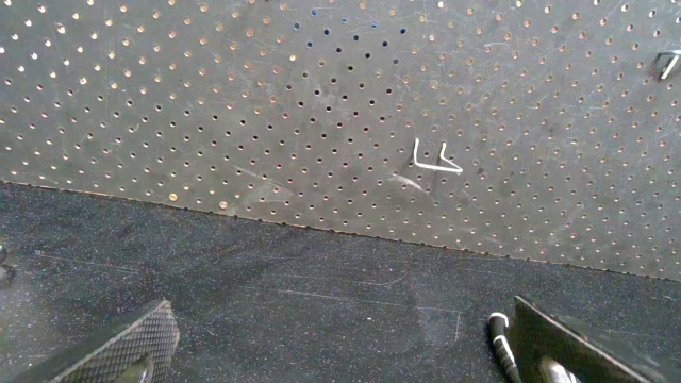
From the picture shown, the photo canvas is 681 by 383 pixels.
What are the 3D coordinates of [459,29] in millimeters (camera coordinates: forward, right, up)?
(301, 111, 143)

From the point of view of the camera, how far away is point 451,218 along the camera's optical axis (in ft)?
1.239

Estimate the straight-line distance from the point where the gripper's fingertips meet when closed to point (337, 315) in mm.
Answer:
201

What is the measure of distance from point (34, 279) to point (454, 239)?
1.275ft

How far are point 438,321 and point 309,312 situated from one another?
114 mm

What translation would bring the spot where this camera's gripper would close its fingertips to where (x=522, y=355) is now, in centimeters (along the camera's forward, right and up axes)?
(-1.3, 4.6, -0.4)

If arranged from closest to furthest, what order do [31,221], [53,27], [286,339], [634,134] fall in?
[286,339]
[53,27]
[31,221]
[634,134]

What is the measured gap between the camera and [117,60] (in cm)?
30.4

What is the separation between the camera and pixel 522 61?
311 mm

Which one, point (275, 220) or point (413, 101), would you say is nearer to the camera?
point (413, 101)

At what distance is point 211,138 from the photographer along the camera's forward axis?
33.7 centimetres

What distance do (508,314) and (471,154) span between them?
0.512ft

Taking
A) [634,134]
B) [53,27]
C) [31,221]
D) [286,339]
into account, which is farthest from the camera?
[634,134]

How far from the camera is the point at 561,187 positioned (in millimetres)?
363

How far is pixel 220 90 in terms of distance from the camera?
0.317 metres

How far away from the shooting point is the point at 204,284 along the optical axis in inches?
11.38

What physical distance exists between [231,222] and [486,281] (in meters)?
0.273

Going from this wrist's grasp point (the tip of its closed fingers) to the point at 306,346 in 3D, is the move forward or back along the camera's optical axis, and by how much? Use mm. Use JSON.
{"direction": "forward", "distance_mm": 160}

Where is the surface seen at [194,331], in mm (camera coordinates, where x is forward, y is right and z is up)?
(250, -101, -101)

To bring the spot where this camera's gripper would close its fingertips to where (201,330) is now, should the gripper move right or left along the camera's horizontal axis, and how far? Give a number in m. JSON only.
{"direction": "left", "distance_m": 0.097}

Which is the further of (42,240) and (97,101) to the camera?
(97,101)

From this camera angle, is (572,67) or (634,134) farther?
(634,134)

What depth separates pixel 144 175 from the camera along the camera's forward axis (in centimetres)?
35.1

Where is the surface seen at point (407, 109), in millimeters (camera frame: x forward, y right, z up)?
(328, 70, 79)

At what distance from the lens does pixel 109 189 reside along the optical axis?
358 mm

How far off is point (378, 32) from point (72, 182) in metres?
0.339

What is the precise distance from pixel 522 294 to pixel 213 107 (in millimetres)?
358
